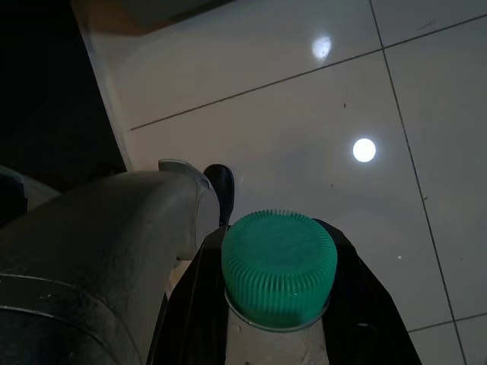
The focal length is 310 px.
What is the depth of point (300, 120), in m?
0.62
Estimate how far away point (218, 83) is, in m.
0.62
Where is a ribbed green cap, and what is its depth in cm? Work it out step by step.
Pixel: (278, 254)
Edge pixels: (270, 327), (284, 211)
Span in the image = sqrt((284 - 270)^2 + (327 - 211)^2) = 117 px
Actual span: about 2.8 cm
Distance from the camera = focal length * actual span / span in the image = 310 * 2.8 / 117 = 7.4 cm
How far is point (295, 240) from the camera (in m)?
0.07
